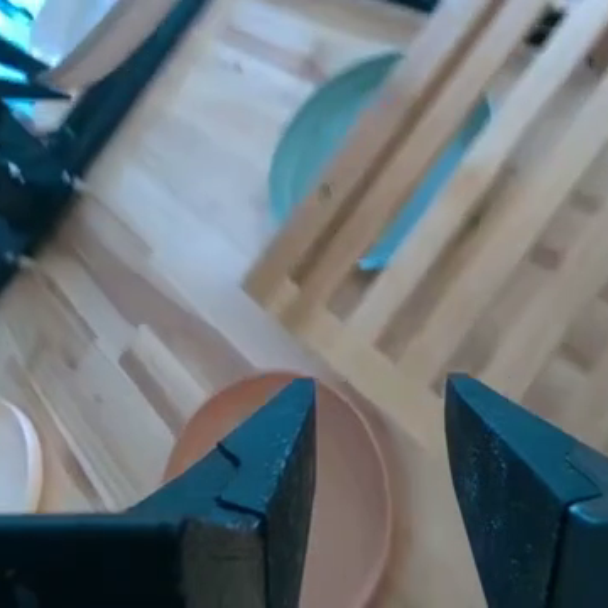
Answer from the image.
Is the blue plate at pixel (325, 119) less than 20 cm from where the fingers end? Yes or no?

no

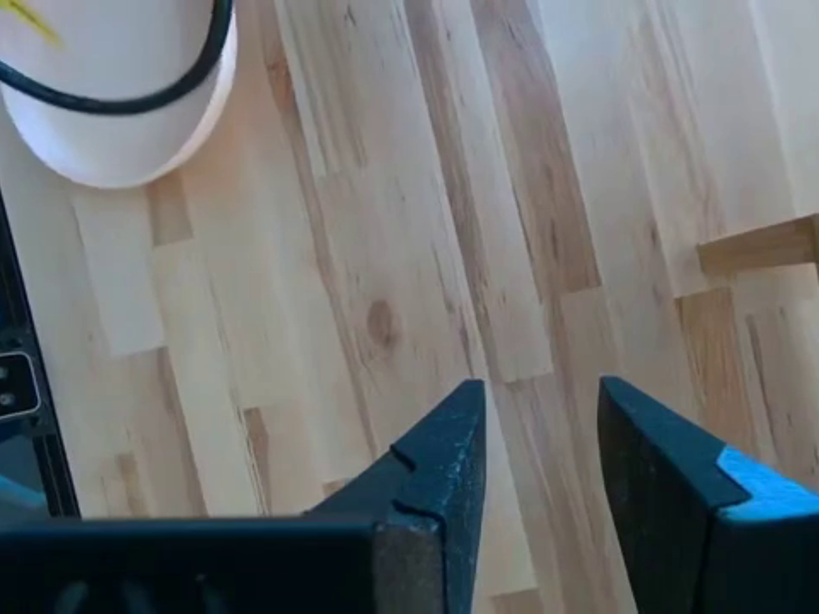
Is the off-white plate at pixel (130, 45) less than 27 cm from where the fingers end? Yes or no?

no

